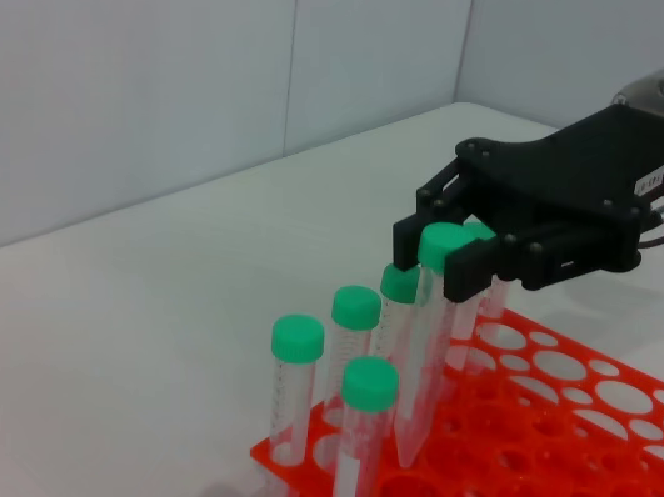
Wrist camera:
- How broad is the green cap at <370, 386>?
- 2 cm
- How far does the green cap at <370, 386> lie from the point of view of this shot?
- 28 cm
